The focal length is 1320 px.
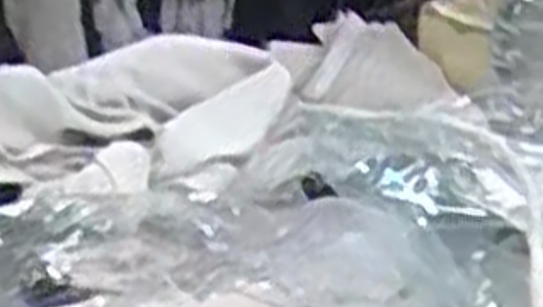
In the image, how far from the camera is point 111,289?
712 mm

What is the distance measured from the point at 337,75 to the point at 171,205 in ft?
0.92

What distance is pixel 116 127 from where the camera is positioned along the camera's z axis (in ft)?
2.82

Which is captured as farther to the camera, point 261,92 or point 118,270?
point 261,92

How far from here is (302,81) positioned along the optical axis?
1.01 m

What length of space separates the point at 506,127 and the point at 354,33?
0.547 feet

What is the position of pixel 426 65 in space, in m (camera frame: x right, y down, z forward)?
(0.127, -0.072, 1.076)

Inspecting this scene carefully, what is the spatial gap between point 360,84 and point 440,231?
0.792 ft

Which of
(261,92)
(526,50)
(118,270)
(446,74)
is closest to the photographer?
(118,270)

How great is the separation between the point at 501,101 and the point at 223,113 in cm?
23.6

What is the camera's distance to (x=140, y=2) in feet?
9.21

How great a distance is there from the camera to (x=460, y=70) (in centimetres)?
111.2

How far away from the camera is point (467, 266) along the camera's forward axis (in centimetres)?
78.8

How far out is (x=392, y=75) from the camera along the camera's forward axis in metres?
1.04

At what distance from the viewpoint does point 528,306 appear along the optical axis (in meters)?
0.69

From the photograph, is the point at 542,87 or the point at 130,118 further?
the point at 542,87

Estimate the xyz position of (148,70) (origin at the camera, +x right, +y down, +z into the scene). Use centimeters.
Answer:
(-7.9, -5.4, 86.2)

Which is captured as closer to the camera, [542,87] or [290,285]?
[290,285]

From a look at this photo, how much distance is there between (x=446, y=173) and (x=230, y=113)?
0.15 m

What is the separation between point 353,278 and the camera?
0.76m

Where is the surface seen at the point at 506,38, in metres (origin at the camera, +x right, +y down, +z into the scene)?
(0.172, -0.084, 0.958)

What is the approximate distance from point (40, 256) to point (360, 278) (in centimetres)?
18.6

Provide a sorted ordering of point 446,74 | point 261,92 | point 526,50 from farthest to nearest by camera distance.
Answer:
point 446,74, point 526,50, point 261,92
